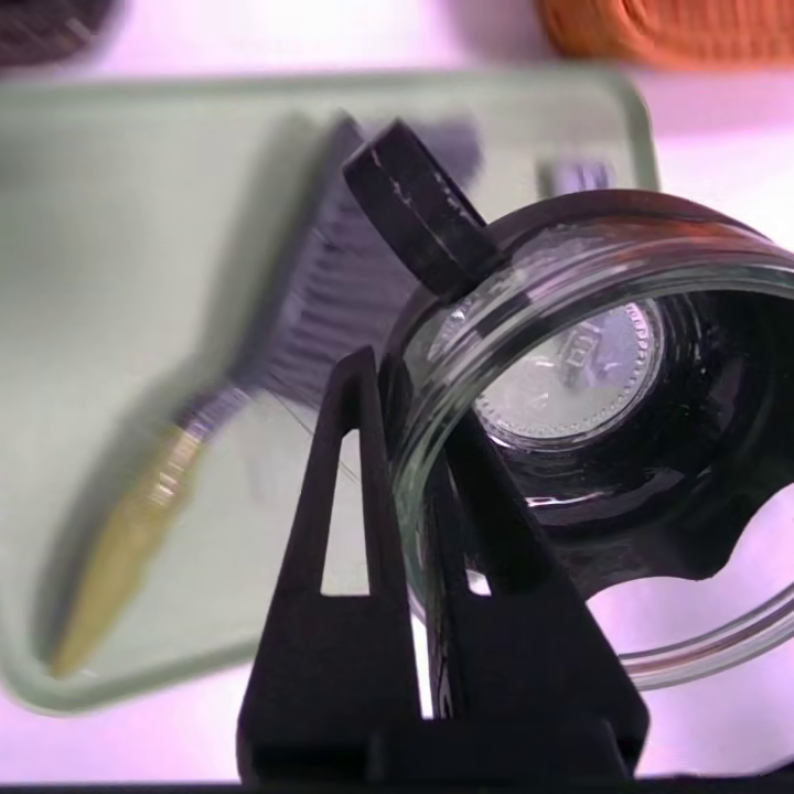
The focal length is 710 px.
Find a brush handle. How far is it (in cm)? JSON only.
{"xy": [142, 516], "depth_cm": 29.5}
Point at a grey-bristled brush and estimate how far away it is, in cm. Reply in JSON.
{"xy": [343, 285], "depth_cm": 31.0}
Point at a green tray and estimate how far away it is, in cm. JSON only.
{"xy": [94, 196], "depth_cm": 31.9}
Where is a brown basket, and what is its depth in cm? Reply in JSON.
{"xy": [686, 34], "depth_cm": 32.7}
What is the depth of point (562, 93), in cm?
39.8
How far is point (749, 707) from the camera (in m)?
0.431
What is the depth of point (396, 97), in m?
0.367
